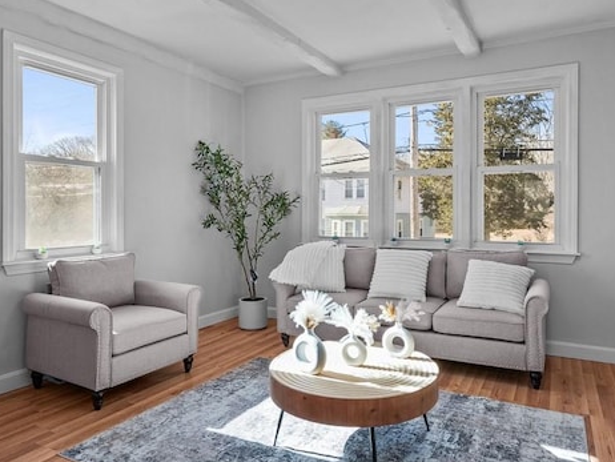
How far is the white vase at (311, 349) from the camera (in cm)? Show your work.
Edges: (295, 338), (324, 367)
Actual span: about 20.6 cm
Span in pixels = sqrt((324 - 295)^2 + (367 - 338)^2) = 41 px
Focal length: about 480 px
Distance from the camera = focal length * actual span / span in pixels = 480 * 20.6 / 41 = 241.2 cm
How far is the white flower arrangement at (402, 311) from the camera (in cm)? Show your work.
Edges: (378, 317), (424, 311)
Actual span: about 24.6 cm
Span in pixels = sqrt((424 - 378)^2 + (317 - 311)^2) = 46 px
Distance from the camera = focal length * actual span / span in pixels = 480 * 24.6 / 46 = 256.7 cm
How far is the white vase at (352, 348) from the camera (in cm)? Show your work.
Edges: (353, 335), (353, 366)
Actual span: about 15.9 cm
Span in pixels = 366 - 335 = 31 px
Distance from the camera = focal length * actual span / span in pixels = 480 * 15.9 / 31 = 246.2 cm
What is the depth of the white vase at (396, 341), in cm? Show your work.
Edges: (398, 323), (398, 357)
Actual span: about 18.7 cm
Span in pixels = 357 - 323 = 34 px
Distance from the camera = focal length * actual span / span in pixels = 480 * 18.7 / 34 = 264.0 cm
